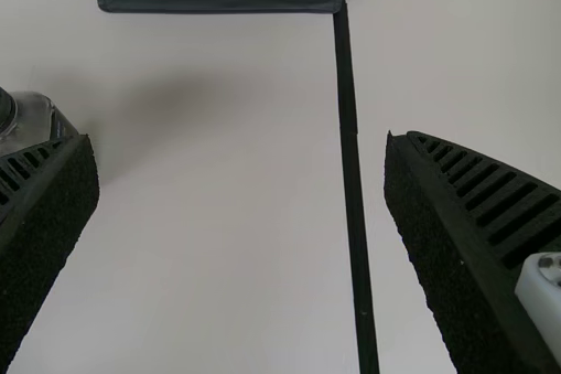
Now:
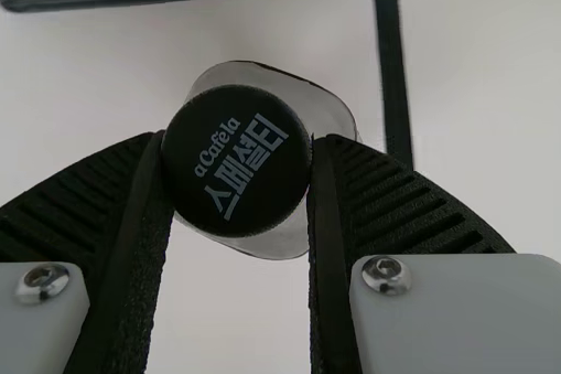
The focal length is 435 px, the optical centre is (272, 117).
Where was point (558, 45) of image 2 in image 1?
[444, 57]
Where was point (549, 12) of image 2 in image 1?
[438, 39]
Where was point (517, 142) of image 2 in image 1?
[420, 108]
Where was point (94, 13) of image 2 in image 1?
[156, 18]
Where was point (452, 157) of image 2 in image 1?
[379, 113]
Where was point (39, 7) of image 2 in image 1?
[122, 10]
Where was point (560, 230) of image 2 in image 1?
hidden
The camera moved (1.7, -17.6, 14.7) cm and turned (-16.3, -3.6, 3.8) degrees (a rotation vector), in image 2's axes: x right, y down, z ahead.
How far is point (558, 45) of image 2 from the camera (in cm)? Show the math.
Match in image 1: (444, 57)
Lens distortion: small
With the camera's turn undone = (444, 57) rotated by (16.3, 3.6, -3.8) degrees = (485, -96)
Disparity in y = -96 - 45 = -141 px
Pixels from centre = -96 - 117 = -213 px
Depth = (focal length × move down - pixels from centre × move ahead) / disparity = (435 × (-17.6) - (-213) × 14.7) / (-141) = (-7656 - (-3131.1)) / (-141) = -4524.9 / (-141) = 32.1 cm
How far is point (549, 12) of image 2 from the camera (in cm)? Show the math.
Match in image 1: (438, 39)
Lens distortion: small
With the camera's turn undone = (438, 39) rotated by (16.3, 3.6, -3.8) degrees = (479, -118)
Disparity in y = -118 - 12 = -130 px
Pixels from centre = -118 - 117 = -235 px
Depth = (focal length × move down - pixels from centre × move ahead) / disparity = (435 × (-17.6) - (-235) × 14.7) / (-130) = (-7656 - (-3454.5)) / (-130) = -4201.5 / (-130) = 32.3 cm
